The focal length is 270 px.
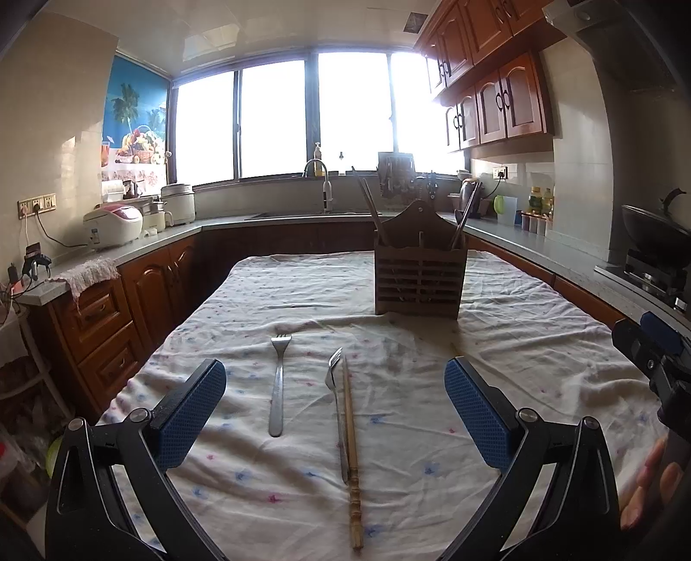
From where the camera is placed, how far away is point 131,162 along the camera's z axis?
1.420 metres

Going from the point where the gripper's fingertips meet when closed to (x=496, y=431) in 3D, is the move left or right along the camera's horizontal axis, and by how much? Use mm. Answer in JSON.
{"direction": "right", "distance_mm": 51}

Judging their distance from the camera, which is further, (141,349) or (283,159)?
(283,159)

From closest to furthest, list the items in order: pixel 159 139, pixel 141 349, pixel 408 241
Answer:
pixel 408 241, pixel 141 349, pixel 159 139

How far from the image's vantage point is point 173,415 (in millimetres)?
66

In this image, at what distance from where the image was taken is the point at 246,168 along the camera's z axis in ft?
6.700

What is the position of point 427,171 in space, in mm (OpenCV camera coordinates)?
(781, -927, 1968)

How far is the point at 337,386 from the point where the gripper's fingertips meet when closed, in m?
0.164

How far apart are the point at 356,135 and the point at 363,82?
52.1cm

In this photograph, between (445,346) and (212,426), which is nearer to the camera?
(212,426)

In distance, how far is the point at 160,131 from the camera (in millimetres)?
1710

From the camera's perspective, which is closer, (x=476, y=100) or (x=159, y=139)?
(x=476, y=100)

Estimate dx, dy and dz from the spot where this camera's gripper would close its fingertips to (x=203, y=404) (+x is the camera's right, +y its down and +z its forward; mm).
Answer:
(-49, 11, -45)

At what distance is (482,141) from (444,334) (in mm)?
1434

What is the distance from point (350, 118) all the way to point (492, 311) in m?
2.023

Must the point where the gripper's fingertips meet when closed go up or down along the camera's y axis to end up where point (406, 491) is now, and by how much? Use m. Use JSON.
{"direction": "down", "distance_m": 0.121}

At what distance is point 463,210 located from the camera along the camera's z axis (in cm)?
144.1

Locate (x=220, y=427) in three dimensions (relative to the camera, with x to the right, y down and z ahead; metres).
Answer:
(-0.106, 0.136, 0.209)

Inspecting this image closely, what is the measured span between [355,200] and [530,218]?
48.63 inches

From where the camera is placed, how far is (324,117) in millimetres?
1878

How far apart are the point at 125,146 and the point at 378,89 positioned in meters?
2.055

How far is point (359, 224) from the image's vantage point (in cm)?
141.6

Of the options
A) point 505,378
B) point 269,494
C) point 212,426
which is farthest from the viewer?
point 505,378

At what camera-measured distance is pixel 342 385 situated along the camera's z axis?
0.907 ft

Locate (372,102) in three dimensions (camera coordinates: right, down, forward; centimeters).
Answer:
(32.9, -149.2, 182.3)

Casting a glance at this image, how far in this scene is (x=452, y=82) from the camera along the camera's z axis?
3.900 ft

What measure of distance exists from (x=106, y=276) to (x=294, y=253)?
100.1cm
